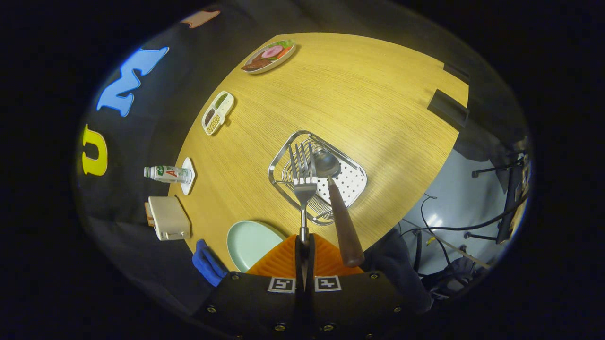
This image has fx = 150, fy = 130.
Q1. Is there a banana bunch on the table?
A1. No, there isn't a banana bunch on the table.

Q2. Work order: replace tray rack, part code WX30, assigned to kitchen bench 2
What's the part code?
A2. WX30

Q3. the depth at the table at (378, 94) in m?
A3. 0.232 m

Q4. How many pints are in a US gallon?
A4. Eight pints

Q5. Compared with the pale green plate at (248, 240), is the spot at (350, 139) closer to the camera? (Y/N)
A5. Y

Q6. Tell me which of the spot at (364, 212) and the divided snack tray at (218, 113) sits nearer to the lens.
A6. the spot at (364, 212)

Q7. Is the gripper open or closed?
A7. Closed on something

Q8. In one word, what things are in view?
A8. Tableware

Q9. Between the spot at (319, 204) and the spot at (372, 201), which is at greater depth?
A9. the spot at (319, 204)

